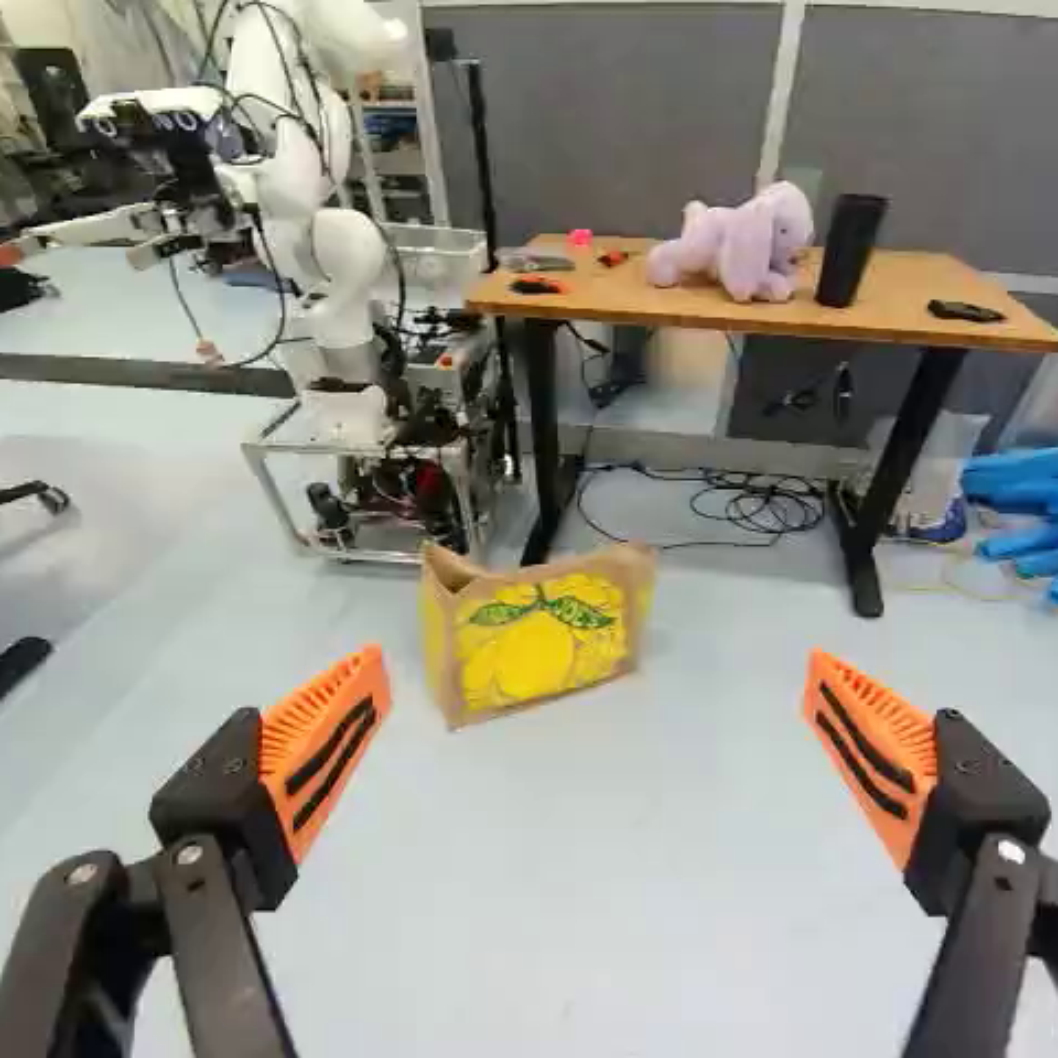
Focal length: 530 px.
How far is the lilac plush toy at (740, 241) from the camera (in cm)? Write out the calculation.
True size ≈ 26.6 cm
Edges: (668, 241), (810, 241)
Size in the image = 810 - 668 = 142 px
Distance from the camera = focal length · true size / size in the image = 530 · 26.6 / 142 = 99.3 cm
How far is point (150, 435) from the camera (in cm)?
203.3
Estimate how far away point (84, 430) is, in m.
2.06
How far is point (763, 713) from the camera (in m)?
1.13
